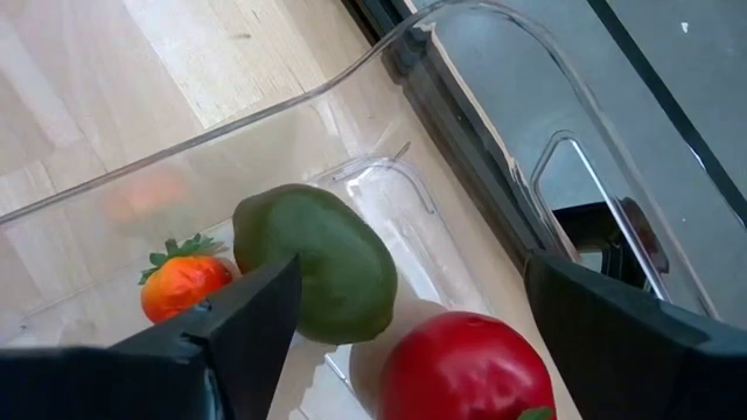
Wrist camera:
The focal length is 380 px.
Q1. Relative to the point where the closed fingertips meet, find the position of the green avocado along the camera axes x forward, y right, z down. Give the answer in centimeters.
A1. (2.3, -3.7, -1.5)

